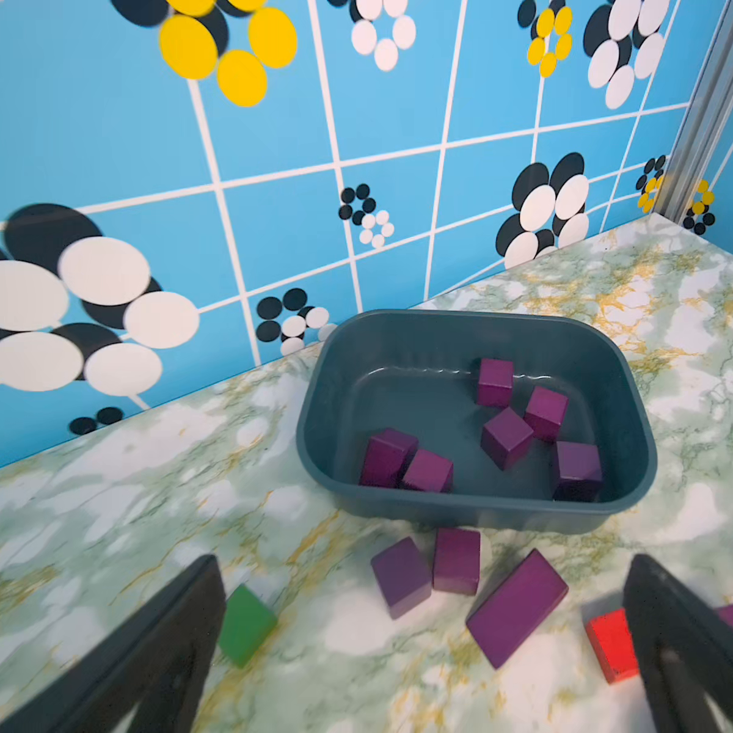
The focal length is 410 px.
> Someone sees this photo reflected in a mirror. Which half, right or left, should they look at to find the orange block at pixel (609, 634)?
left
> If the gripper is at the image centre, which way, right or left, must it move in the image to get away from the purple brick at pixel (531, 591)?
left
